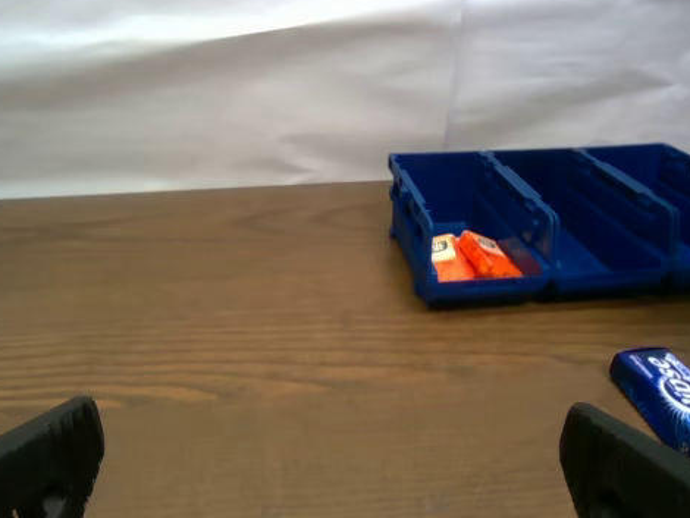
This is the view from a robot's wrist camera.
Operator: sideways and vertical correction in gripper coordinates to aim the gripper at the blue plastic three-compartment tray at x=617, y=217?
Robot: 24.1 cm right / 8.4 cm down.
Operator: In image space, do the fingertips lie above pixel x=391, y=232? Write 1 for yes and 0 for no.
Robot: 0.
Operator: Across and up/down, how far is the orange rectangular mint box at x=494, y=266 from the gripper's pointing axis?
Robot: 12.2 cm right / 10.6 cm down.
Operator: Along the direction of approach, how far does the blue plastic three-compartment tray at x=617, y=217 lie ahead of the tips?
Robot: 33.5 cm.
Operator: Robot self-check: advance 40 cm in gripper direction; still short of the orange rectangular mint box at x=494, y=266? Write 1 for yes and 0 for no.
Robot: 0
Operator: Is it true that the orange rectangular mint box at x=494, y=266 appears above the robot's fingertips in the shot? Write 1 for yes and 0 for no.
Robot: 1.
